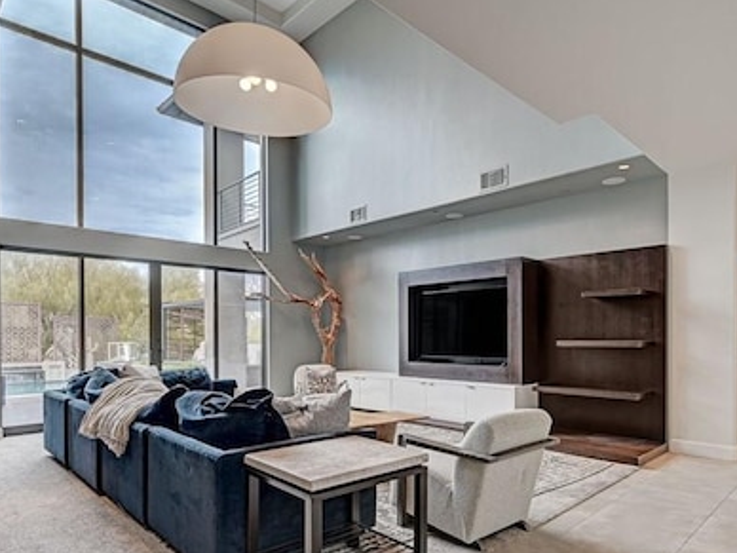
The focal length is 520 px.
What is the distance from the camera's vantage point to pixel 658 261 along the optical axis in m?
5.06

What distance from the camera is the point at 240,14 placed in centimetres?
920

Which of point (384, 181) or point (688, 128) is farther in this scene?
point (384, 181)

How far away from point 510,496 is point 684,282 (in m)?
3.35

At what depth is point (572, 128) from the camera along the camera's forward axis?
523cm

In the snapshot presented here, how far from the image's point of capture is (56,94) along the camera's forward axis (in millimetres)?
7471

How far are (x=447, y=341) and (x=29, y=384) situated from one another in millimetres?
5225

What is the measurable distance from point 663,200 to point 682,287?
0.99 m

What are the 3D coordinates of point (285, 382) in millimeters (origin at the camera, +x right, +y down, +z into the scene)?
(-1349, 1818, 8784)

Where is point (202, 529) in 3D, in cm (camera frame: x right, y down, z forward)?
(-82, 127, 257)

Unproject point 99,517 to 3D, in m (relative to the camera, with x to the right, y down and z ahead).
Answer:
(-1.77, 1.62, 3.51)

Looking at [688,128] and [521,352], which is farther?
[521,352]

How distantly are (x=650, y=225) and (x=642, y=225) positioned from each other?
80 millimetres

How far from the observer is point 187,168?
860 cm

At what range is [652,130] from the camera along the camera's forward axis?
4.12 meters

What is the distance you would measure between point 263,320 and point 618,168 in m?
5.96

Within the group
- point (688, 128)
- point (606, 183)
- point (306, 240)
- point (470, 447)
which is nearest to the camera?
point (470, 447)

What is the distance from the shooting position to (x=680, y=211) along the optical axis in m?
5.05

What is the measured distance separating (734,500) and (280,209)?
7.53 m

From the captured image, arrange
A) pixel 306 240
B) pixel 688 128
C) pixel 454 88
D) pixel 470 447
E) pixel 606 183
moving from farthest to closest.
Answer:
pixel 306 240, pixel 454 88, pixel 606 183, pixel 688 128, pixel 470 447

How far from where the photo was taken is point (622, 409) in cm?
529

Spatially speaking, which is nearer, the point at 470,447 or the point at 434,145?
the point at 470,447

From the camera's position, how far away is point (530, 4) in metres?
2.74
